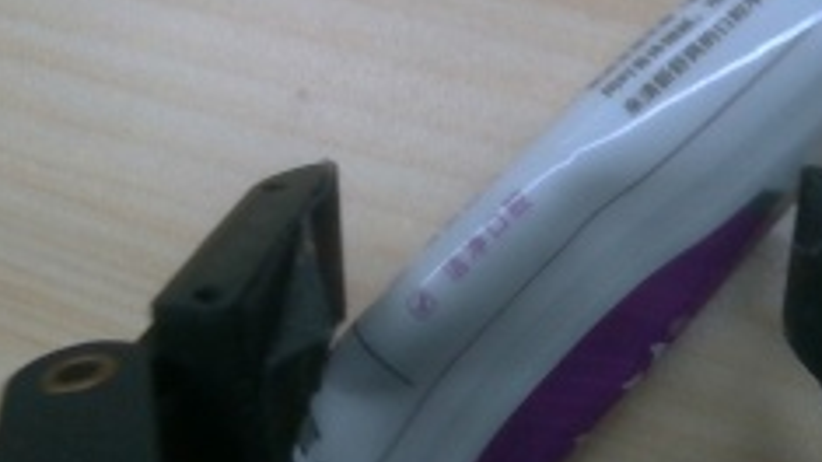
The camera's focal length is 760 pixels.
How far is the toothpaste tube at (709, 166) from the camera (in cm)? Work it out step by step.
Actual size ≈ 3.1 cm
Endpoints: (606, 70), (767, 221)
Size in pixels = sqrt((767 - 606)^2 + (221 - 70)^2) = 221 px
Depth = focal length * actual size / size in pixels = 760 * 3.1 / 221 = 10.7 cm
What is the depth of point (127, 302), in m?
0.132
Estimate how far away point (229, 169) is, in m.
0.134
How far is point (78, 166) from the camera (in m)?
0.137
